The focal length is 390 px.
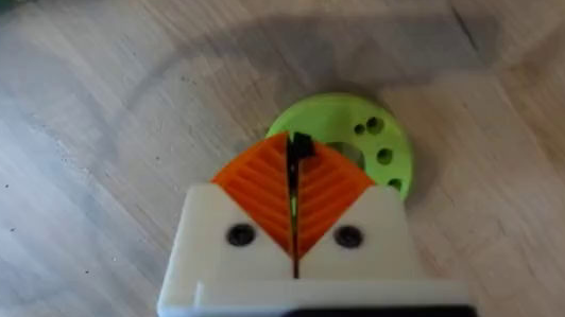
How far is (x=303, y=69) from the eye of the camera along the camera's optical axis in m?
0.23

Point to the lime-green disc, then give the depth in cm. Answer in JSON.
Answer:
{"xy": [351, 141], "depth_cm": 22.7}

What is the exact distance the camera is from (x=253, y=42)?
0.739 feet

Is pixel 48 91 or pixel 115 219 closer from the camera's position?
pixel 48 91

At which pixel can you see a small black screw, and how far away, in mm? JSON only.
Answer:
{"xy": [298, 146], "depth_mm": 183}

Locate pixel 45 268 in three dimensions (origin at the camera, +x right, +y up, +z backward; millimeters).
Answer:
(-154, -72, -258)

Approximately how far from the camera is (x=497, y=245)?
27.0cm

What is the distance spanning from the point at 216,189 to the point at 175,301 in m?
0.06

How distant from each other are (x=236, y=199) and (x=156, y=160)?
94 millimetres

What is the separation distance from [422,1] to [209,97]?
138mm

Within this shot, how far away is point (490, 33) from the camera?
233 mm

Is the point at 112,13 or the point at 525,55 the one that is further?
the point at 525,55

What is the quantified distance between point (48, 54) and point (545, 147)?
1.026ft

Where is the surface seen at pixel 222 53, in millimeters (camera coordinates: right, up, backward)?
(-35, 62, -226)

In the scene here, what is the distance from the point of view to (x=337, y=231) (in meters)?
0.15

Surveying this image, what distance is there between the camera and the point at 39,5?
0.703 ft

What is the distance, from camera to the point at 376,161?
231mm

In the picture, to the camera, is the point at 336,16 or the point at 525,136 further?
the point at 525,136

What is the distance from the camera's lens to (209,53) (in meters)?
0.23
